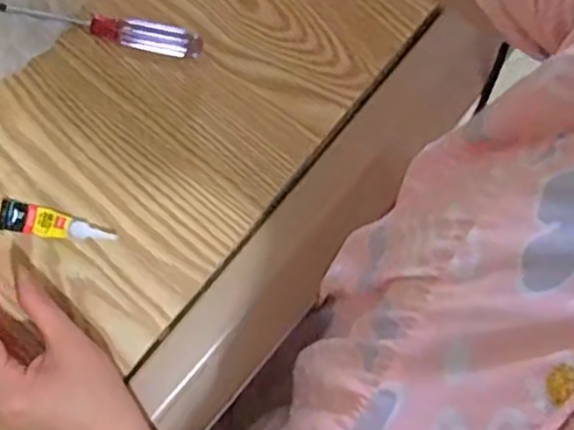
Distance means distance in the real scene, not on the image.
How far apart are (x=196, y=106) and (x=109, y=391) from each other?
19.4 centimetres

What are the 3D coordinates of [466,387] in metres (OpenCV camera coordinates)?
(0.067, 0.066, 0.310)

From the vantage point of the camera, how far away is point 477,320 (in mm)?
316

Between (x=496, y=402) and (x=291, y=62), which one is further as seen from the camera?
(x=291, y=62)

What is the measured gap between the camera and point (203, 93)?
18.92 inches

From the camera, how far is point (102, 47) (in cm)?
46.9

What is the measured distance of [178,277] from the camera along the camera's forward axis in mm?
470

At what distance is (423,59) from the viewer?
0.605 m

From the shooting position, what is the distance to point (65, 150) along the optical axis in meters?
0.461

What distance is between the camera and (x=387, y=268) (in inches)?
15.46

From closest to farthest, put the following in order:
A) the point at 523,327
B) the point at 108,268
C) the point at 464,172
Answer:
1. the point at 523,327
2. the point at 464,172
3. the point at 108,268

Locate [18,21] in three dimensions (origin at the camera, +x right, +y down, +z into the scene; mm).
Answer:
(-188, -136, 454)

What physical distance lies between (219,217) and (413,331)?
0.170 m

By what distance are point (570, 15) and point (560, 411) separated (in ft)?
0.509

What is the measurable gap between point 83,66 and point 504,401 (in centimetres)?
32.8

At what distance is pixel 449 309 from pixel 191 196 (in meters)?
0.201

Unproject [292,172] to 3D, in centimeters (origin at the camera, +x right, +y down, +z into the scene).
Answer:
(0.1, -3.1, 48.7)

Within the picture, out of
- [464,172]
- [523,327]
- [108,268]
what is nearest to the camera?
[523,327]

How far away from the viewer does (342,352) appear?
41.6 centimetres

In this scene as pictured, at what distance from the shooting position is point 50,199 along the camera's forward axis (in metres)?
0.457

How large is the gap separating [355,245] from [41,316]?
0.200m

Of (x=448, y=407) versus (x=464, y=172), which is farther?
(x=464, y=172)

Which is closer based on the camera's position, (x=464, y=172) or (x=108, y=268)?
(x=464, y=172)
